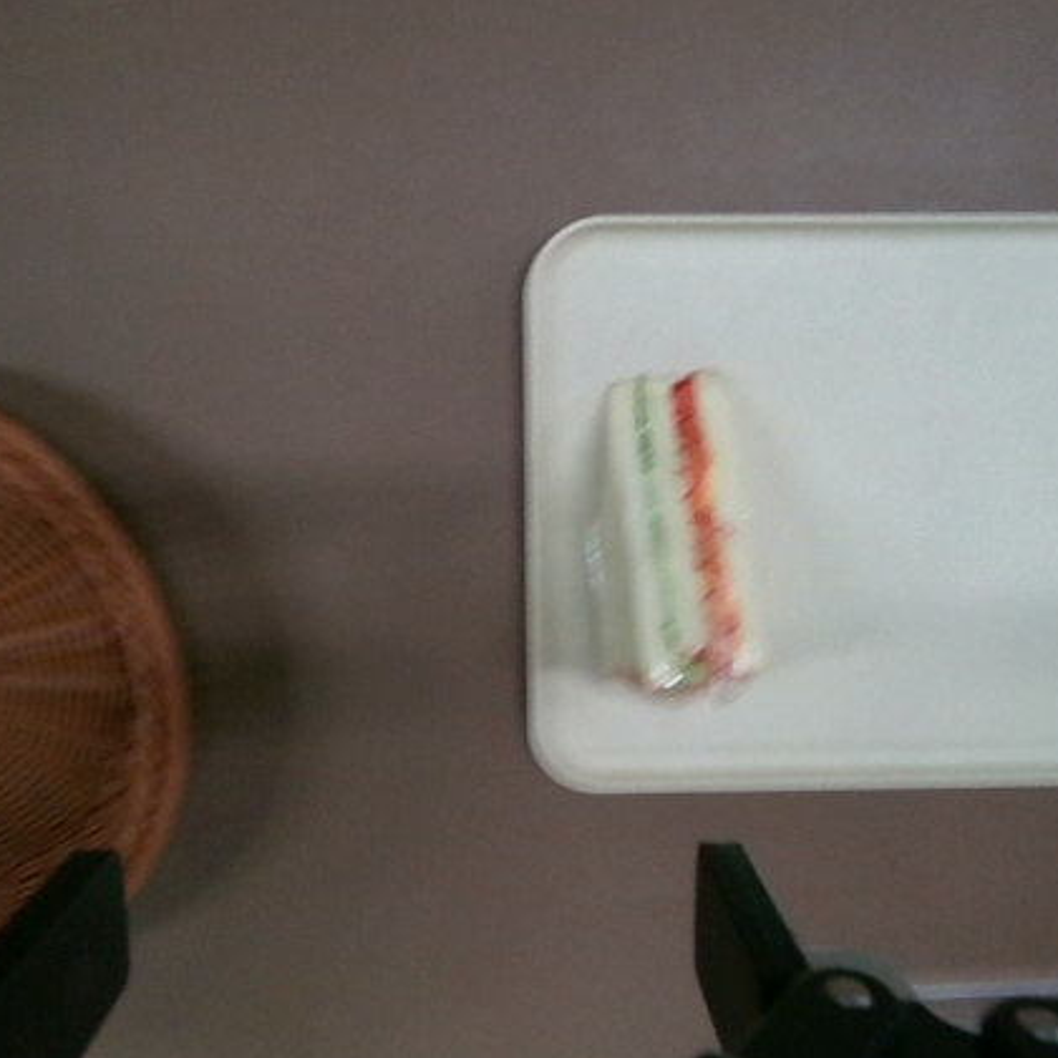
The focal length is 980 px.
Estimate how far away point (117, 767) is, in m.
0.46
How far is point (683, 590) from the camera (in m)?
0.38
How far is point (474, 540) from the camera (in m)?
0.46
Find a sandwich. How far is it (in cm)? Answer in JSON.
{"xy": [678, 530], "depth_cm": 39.5}
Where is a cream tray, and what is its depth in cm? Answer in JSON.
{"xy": [1039, 472], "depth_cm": 45.1}
